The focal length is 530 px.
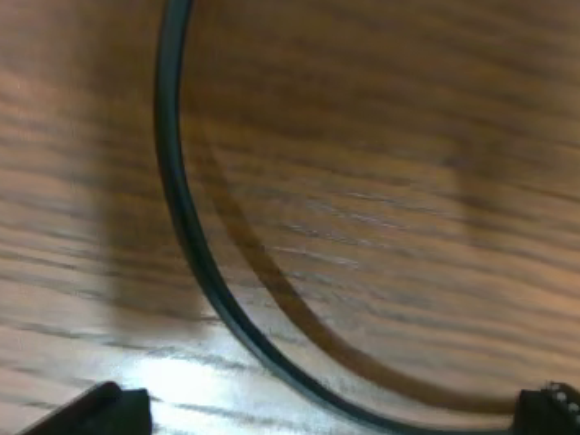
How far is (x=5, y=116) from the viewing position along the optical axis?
115mm

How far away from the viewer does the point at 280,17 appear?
11.2 cm

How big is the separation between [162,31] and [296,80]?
0.03 meters

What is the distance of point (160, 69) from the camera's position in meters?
0.11

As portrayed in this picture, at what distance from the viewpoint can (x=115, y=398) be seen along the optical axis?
0.303 feet

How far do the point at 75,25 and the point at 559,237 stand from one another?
4.63 inches

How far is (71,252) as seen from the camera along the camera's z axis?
4.75 inches

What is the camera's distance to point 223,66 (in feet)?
0.37

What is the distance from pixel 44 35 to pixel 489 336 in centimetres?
12.0

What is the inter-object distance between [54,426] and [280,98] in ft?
0.24

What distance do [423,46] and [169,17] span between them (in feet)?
0.18

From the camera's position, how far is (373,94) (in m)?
0.12

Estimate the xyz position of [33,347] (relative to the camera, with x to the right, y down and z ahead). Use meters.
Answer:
(-0.058, 0.030, 0.125)

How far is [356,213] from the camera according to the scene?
12.1cm

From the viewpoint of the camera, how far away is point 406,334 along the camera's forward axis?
0.417 ft

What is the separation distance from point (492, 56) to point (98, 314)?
0.11m

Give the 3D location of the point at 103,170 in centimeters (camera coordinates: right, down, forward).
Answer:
(-3.9, -1.0, 11.7)

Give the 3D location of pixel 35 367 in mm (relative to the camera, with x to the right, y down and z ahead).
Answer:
(-58, 34, 126)
